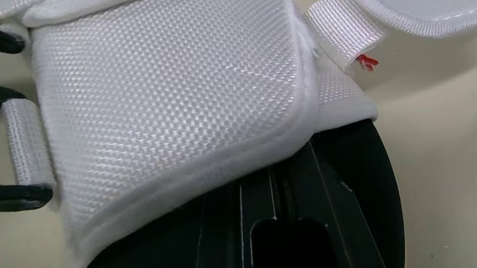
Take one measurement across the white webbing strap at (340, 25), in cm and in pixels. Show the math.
True size ≈ 2.1 cm
Edges: (319, 1), (364, 51)
Apparent size = √((364 − 319)² + (51 − 1)²) = 67 px
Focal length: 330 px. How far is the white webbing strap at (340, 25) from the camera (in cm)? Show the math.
Distance = focal length × true size ÷ apparent size = 330 × 2.1 ÷ 67 = 10.3 cm
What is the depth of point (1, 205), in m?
0.063
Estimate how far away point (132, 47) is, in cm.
7.2
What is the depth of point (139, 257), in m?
0.066
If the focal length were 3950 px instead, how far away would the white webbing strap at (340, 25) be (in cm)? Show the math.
Distance = focal length × true size ÷ apparent size = 3950 × 2.1 ÷ 67 = 123.8 cm
